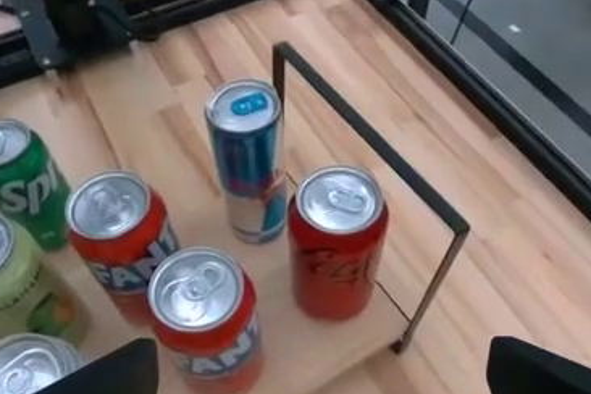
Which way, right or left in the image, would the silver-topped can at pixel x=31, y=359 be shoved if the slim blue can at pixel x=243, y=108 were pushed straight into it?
left
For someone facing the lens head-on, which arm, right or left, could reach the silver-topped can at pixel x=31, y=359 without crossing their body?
right
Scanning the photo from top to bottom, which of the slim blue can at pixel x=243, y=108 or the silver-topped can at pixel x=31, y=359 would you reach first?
the slim blue can
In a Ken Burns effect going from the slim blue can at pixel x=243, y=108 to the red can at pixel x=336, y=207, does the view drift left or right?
right
